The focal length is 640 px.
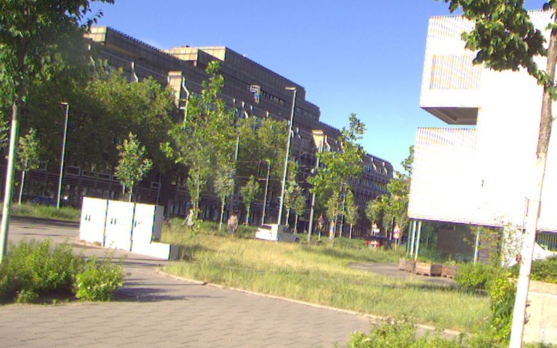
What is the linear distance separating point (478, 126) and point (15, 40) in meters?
28.2

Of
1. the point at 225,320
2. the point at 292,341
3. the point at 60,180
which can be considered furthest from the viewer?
the point at 60,180

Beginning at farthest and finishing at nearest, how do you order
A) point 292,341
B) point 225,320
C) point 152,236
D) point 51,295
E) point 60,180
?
point 60,180 > point 152,236 > point 51,295 > point 225,320 > point 292,341

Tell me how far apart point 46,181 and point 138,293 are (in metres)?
74.8

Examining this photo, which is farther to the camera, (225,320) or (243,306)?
(243,306)

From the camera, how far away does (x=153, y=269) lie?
1444 centimetres

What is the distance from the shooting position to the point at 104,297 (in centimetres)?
882

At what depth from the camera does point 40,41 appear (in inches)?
377

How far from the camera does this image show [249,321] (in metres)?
8.39

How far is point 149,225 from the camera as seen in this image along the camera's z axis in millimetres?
19291

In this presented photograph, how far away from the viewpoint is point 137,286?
1078 cm

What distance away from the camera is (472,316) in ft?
32.4

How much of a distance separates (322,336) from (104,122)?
67227mm

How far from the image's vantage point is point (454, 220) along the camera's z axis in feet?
110

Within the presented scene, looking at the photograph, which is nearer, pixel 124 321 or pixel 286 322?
pixel 124 321

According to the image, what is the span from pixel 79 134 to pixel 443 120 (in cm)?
4491

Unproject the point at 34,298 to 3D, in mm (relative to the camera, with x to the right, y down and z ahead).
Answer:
(-2982, 1502, 8164)

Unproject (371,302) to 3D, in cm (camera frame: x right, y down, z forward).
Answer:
(166, 221, 1118)

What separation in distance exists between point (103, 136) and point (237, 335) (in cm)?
6692

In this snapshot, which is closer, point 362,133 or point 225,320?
point 225,320

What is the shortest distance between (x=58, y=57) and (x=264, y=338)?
16.2 feet

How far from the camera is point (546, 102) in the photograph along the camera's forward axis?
519 cm

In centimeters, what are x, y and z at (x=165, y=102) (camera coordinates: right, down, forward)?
(-1346, -821, 8133)
